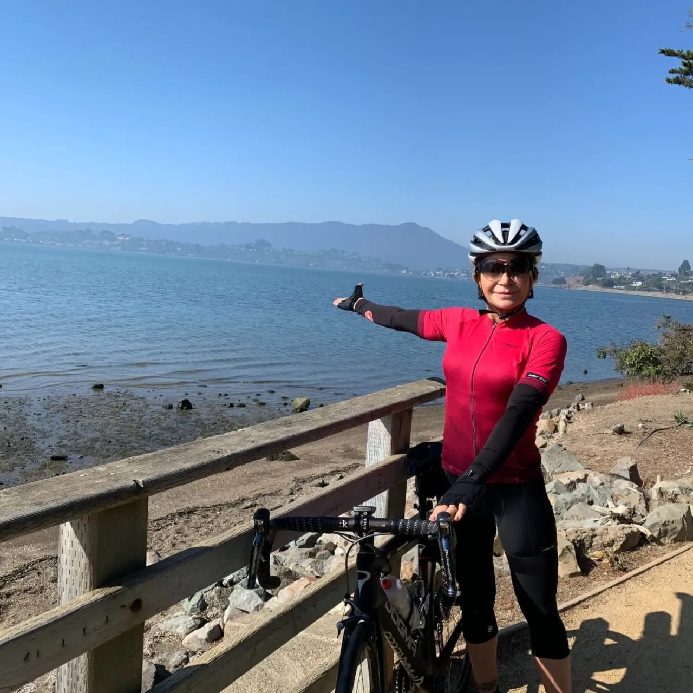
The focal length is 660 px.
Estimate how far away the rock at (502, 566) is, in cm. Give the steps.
Edges: (499, 552), (505, 576)
True size ~ 19.2 cm
Size in pixels = sqrt((505 - 499)**2 + (576 - 552)**2) = 25 px
Distance from the camera = focal length * true size / size in pixels = 660 * 19.2 / 25 = 506.9 cm
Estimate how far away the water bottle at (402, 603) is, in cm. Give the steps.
Edges: (386, 576), (416, 629)
True size ~ 24.7 cm
Size in pixels = sqrt((416 - 386)**2 + (629 - 576)**2) = 61 px
Distance from the camera = focal length * true size / size in pixels = 660 * 24.7 / 61 = 267.2 cm
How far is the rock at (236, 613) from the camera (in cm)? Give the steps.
Edges: (222, 619), (247, 607)
True size ~ 23.4 cm
Size in pixels = sqrt((247 - 222)**2 + (619 - 607)**2) = 28 px
Distance from the camera = focal length * true size / size in pixels = 660 * 23.4 / 28 = 551.6 cm
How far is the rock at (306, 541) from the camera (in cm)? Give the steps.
Edges: (296, 545), (320, 534)
True size ~ 30.2 cm
Size in pixels = sqrt((320 - 296)**2 + (545 - 534)**2) = 26 px
Distance from the camera = focal length * true size / size in pixels = 660 * 30.2 / 26 = 766.6 cm
